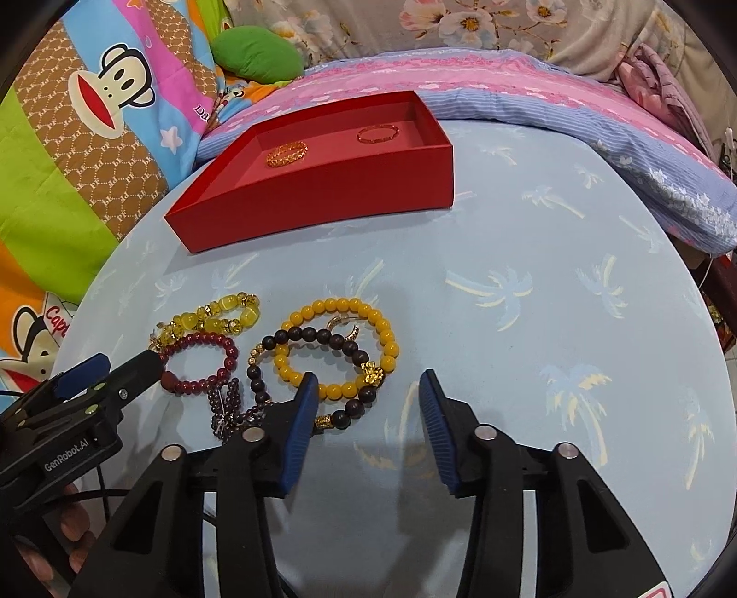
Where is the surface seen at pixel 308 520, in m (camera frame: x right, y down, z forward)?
(-0.027, 0.092, 0.098)

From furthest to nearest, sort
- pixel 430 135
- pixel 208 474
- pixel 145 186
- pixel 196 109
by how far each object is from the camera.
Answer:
pixel 196 109 > pixel 145 186 > pixel 430 135 > pixel 208 474

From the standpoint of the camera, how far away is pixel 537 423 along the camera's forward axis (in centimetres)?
10.4

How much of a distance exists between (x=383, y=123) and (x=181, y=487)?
427mm

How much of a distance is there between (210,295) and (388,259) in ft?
0.45

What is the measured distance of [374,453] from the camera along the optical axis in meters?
0.11

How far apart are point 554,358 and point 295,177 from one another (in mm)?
191

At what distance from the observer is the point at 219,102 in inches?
19.84

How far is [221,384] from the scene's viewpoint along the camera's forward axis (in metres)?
0.14

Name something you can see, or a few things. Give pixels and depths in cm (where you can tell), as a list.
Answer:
- black bead bracelet [318, 376]
- garnet strand [230, 406]
- gold chain bangle [286, 153]
- light blue palm-print cloth [552, 299]: 13.8 cm
- orange bead bracelet [385, 337]
- red box [322, 202]: 19.5 cm

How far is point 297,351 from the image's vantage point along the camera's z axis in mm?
151

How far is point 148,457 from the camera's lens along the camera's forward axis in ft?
0.40

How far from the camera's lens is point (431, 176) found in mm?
175

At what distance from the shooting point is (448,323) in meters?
0.14

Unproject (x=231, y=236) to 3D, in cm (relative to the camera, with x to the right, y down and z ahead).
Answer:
(-11.8, -6.2, 21.7)

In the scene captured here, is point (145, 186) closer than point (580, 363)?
No

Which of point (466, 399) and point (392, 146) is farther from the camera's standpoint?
point (392, 146)

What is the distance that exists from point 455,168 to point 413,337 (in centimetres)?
18.0
